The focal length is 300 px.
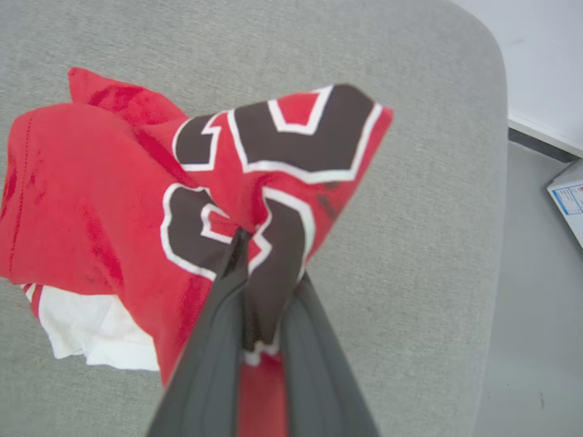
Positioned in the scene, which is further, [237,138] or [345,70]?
[345,70]

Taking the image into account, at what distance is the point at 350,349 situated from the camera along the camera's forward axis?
9.36 inches

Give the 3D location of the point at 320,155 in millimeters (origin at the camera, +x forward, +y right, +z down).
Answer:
(78, 7, -16)

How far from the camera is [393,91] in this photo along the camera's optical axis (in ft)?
0.935

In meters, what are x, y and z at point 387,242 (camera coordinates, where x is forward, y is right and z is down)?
(0.258, 0.078, 0.020)

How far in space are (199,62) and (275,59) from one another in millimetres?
65

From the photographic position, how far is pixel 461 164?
11.59 inches

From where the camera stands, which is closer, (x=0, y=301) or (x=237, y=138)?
(x=237, y=138)

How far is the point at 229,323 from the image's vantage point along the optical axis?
6.7 centimetres

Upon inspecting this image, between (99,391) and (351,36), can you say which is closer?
(99,391)

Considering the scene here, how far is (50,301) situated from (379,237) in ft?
0.780

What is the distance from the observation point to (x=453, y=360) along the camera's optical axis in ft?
0.864

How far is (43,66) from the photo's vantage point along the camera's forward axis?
19.9 centimetres

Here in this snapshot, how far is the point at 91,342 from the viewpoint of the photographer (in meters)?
0.155

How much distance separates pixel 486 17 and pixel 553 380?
779mm

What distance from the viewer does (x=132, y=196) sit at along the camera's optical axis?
116mm

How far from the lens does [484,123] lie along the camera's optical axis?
0.315 meters

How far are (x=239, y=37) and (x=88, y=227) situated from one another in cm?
20.3

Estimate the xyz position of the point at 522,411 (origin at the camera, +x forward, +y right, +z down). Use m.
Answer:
(0.682, 0.502, 0.420)

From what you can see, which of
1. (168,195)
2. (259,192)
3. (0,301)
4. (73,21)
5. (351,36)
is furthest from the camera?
(351,36)

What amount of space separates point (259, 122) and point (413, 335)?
23.6 cm

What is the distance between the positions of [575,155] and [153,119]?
0.996 meters

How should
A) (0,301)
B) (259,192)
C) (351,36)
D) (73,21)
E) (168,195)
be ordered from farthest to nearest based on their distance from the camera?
(351,36) → (73,21) → (0,301) → (168,195) → (259,192)
